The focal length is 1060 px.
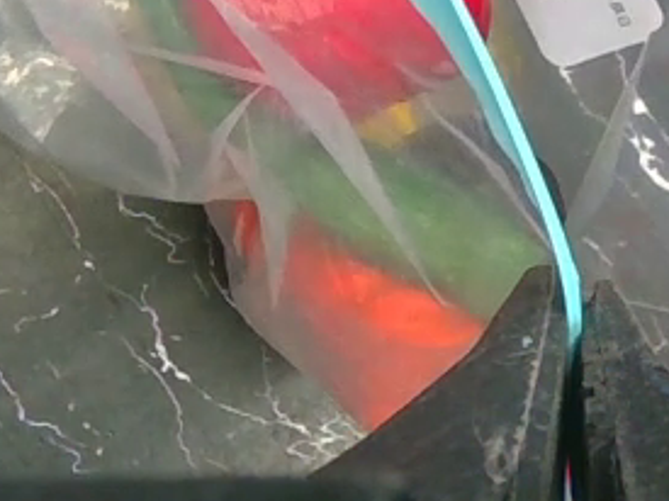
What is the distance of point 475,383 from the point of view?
0.334 ft

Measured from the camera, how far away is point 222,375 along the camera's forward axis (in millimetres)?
372

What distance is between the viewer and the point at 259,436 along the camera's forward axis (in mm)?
374

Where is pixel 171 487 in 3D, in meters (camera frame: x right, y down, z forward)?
(-0.005, 0.008, 0.037)

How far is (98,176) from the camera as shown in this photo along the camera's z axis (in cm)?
36.3

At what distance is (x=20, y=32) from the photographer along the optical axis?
35.5 cm

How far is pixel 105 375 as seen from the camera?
1.195ft

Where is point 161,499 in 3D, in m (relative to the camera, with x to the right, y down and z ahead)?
(-0.005, 0.008, 0.037)

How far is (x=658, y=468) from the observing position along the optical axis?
0.078 meters

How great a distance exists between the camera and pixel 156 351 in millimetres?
368

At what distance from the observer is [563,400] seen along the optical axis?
0.312 feet
